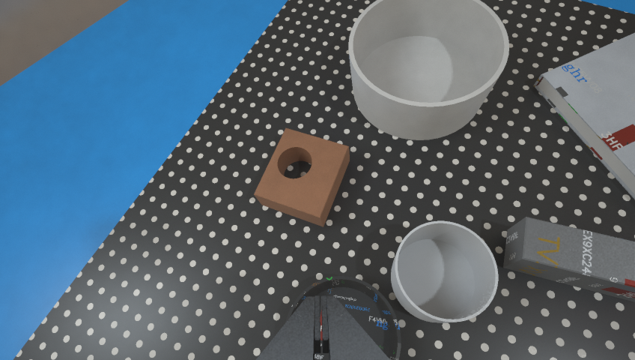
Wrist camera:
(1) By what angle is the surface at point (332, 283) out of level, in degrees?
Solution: roughly 75°
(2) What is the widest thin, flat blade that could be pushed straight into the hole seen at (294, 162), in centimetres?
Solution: roughly 2.7cm
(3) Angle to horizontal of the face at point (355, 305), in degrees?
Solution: roughly 0°
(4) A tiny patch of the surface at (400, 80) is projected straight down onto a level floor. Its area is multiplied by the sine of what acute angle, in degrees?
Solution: roughly 90°
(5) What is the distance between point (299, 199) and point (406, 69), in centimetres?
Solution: roughly 16.3cm
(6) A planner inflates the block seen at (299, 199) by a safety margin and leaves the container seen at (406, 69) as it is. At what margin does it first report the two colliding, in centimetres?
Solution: roughly 3.8cm
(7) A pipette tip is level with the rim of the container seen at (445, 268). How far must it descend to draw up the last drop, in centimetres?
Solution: roughly 4.0cm
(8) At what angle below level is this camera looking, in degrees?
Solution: roughly 66°
